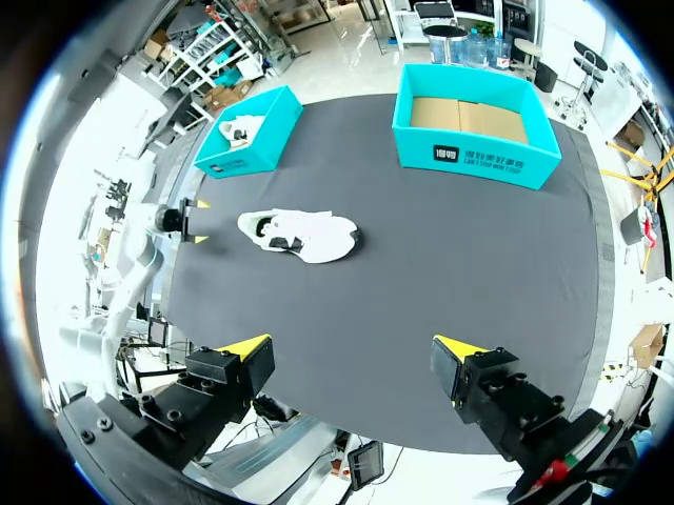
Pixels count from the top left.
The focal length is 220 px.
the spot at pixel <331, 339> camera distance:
0.473 m
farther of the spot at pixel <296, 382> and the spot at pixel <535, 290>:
The spot at pixel <296, 382>
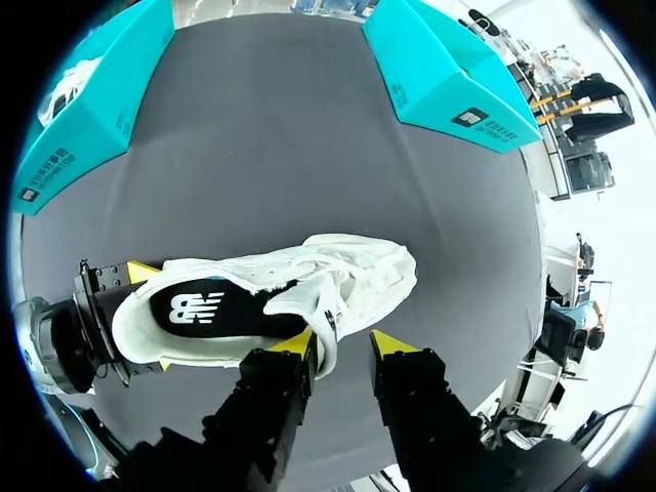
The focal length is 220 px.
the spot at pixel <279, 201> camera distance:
0.224 m
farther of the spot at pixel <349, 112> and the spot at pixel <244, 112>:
The spot at pixel <349, 112>
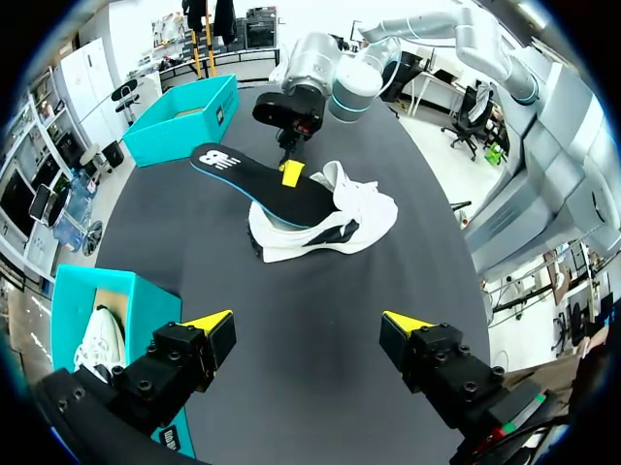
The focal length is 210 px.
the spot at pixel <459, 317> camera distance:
0.329 m
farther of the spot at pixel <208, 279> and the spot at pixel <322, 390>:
The spot at pixel <208, 279>
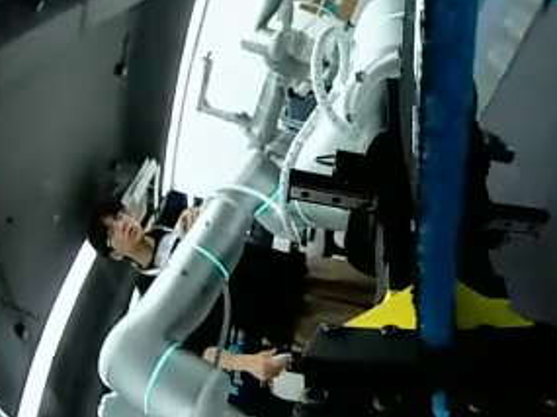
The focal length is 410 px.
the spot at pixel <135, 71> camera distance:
5.016 m
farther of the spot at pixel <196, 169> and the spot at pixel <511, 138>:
The spot at pixel <196, 169>
